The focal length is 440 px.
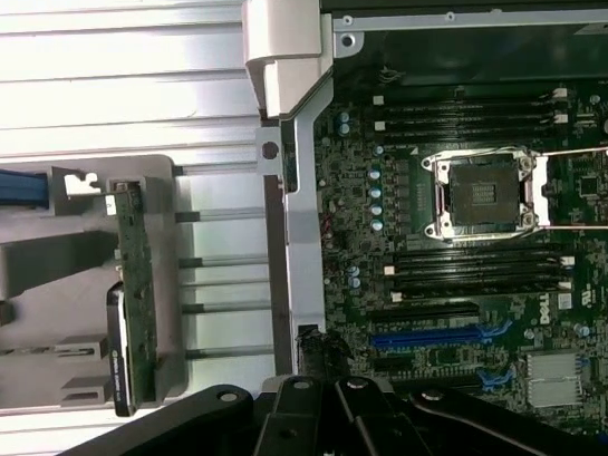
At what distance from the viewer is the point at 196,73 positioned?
368 millimetres

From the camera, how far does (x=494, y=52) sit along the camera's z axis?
0.872ft

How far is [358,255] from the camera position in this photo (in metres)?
0.361

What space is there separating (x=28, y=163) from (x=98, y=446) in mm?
354

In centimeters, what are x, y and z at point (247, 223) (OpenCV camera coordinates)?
(-4.9, -0.4, 37.8)

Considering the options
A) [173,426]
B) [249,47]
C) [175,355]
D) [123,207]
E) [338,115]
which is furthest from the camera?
[175,355]

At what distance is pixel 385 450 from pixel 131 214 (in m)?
0.273

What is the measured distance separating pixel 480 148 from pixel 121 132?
301mm

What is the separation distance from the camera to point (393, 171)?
358 millimetres

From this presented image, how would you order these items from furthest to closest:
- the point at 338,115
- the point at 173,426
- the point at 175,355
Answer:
the point at 175,355
the point at 338,115
the point at 173,426

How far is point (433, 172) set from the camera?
358mm

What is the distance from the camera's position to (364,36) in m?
0.209

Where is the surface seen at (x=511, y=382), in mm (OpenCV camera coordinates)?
(175, 131, 372)

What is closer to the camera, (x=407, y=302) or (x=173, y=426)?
(x=173, y=426)

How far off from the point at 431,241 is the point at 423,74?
13.3 cm

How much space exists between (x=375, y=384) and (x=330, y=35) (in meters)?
0.162

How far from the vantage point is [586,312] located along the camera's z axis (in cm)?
37.1

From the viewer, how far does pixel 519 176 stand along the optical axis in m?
0.360

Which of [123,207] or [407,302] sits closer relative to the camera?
[123,207]

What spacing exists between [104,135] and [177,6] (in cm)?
12.6

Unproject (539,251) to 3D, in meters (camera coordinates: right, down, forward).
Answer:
(0.196, 0.019, 0.364)

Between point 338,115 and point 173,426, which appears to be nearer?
point 173,426

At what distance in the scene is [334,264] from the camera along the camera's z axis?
0.360 meters
